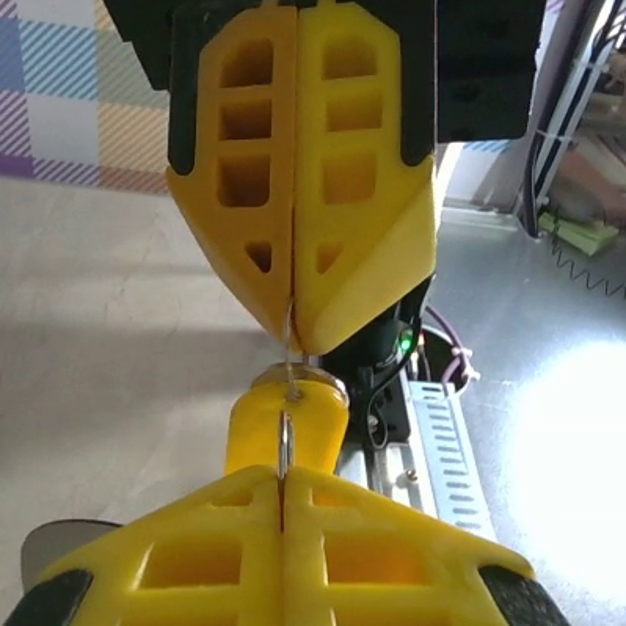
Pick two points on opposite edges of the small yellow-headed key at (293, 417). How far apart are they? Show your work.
Physical size ≈ 2.2 cm
Endpoints: (230, 419), (349, 417)
Size in the image = √((349 - 230)² + (419 - 417)²) = 119 px
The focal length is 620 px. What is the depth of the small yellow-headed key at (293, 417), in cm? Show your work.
Distance = focal length · physical size / size in the image = 620 · 2.2 / 119 = 11.5 cm
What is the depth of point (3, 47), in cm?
72.4
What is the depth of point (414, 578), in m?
0.069
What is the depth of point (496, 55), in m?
0.150
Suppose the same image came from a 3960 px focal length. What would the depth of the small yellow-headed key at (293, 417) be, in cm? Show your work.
Distance = focal length · physical size / size in the image = 3960 · 2.2 / 119 = 73.2 cm
